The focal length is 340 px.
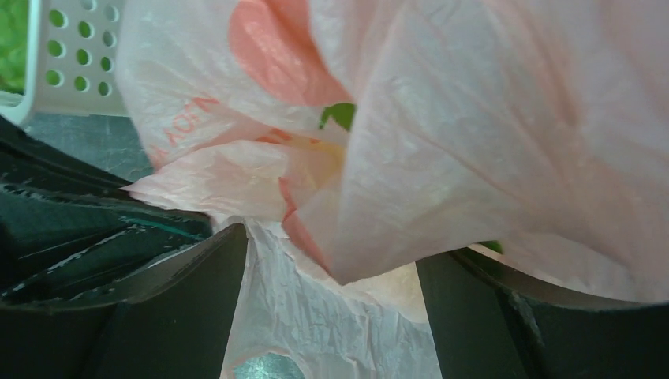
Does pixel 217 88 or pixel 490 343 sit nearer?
pixel 490 343

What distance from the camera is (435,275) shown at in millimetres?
118

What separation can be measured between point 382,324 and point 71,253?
0.172 m

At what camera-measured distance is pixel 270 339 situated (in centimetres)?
24.0

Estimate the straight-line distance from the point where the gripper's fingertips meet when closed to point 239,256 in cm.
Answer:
4.0

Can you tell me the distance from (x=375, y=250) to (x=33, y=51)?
190 mm

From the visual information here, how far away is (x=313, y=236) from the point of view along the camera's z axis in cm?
11.1

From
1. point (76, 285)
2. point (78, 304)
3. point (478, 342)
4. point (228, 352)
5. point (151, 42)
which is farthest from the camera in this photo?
point (228, 352)

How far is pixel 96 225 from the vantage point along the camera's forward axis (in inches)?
5.47

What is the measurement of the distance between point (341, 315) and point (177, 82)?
0.553 ft

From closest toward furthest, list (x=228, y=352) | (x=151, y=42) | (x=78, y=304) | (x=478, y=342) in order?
(x=78, y=304) → (x=478, y=342) → (x=151, y=42) → (x=228, y=352)

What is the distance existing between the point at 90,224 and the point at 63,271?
0.83 inches

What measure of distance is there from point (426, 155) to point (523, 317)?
4.4 centimetres

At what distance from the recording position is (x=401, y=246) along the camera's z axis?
0.339 ft

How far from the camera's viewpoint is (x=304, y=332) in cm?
23.3

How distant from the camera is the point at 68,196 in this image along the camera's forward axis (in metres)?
0.124

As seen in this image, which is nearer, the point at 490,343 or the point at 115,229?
the point at 490,343

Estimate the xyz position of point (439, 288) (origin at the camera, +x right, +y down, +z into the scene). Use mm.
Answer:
(36, 33, 115)

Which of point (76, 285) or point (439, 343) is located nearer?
point (439, 343)

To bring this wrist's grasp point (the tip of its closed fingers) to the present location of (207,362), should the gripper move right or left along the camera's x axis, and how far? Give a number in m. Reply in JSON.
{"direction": "left", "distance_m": 0.037}

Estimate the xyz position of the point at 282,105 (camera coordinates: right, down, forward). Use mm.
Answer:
(-16, -28, 111)

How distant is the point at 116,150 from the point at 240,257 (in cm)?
18.3

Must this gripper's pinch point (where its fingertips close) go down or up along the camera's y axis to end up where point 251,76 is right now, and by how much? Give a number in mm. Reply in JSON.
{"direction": "up", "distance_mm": 53}

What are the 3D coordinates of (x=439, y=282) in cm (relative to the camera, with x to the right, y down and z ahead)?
(3.6, 3.1, 11.5)

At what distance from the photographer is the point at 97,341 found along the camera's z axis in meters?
0.056

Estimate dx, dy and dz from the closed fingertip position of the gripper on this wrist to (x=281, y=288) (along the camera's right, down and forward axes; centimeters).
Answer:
(-3.4, 5.0, 8.5)

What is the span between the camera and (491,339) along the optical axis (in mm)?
78
